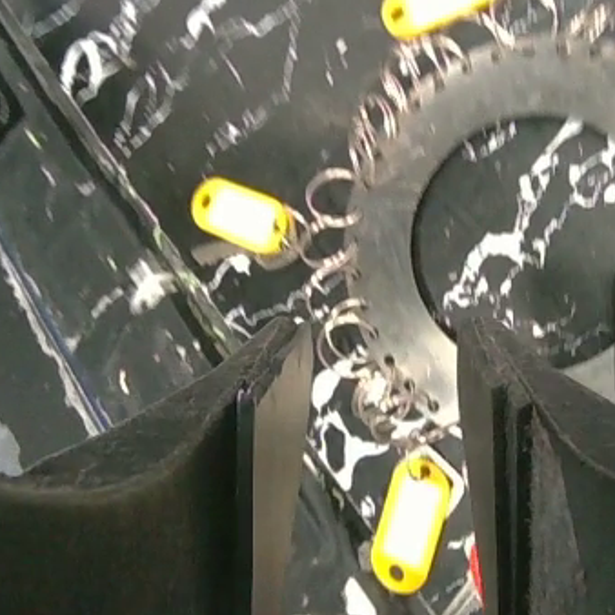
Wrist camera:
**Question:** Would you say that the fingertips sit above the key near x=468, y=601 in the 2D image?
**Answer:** yes

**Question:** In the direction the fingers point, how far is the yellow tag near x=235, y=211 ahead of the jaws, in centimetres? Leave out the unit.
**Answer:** 11.3

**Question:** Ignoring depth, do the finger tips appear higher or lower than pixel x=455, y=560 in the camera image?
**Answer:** higher

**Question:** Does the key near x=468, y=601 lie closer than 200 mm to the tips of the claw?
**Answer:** yes

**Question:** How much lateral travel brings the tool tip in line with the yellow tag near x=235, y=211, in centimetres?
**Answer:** 5.7 left

